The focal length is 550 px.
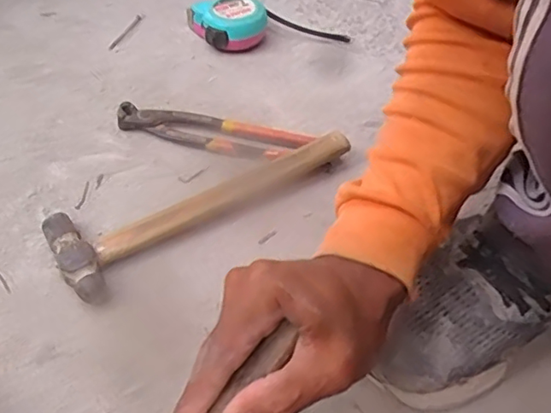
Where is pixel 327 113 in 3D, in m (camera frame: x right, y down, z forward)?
(0.054, -0.100, 0.602)

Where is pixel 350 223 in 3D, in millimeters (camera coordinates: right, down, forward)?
(44, 10, 352)

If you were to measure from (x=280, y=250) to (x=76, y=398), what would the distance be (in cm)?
20.7

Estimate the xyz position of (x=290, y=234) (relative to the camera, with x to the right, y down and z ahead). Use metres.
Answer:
(0.012, 0.024, 0.502)

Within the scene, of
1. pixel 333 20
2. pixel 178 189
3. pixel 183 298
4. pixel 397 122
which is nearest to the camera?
pixel 397 122

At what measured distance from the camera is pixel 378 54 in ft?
2.254

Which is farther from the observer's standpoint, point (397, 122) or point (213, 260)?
point (213, 260)

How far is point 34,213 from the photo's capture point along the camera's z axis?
47.1 centimetres

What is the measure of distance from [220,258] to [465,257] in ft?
0.611

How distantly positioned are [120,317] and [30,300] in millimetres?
75

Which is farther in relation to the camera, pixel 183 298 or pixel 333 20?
pixel 333 20

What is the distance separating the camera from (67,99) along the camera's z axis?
56.5cm

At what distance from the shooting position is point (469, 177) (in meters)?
0.363

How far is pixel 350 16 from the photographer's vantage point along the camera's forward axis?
0.737 metres

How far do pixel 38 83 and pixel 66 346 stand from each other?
0.314 metres

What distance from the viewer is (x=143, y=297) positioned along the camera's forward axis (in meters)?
0.440

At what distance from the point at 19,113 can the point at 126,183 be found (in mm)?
153

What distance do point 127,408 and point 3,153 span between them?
281mm

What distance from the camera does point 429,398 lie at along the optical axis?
41.9 centimetres

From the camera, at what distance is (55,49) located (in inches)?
24.19

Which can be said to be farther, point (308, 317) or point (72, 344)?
point (72, 344)

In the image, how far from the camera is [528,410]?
1.507 ft

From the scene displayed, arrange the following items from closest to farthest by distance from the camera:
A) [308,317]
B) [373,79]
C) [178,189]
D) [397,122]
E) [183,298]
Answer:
[308,317], [397,122], [183,298], [178,189], [373,79]
